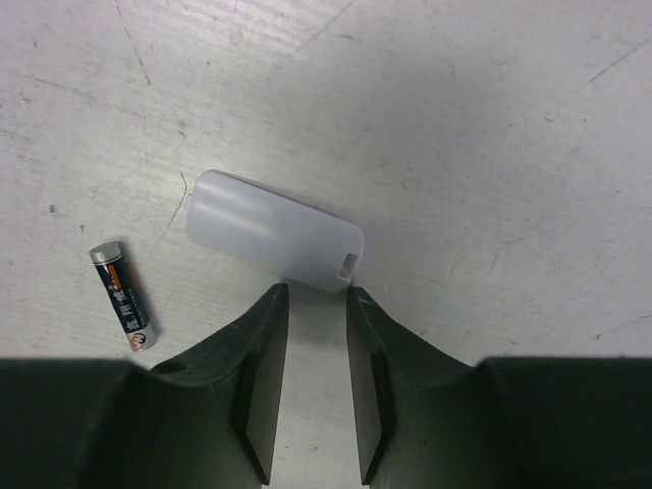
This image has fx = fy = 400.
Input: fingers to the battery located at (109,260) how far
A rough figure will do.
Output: 7cm
